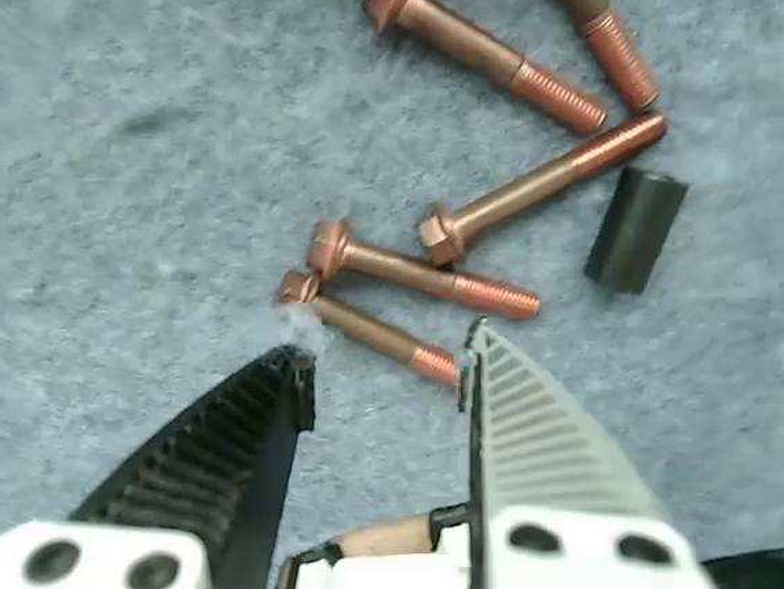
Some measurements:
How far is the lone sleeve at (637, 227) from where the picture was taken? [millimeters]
175 millimeters

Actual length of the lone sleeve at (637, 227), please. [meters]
0.035 meters

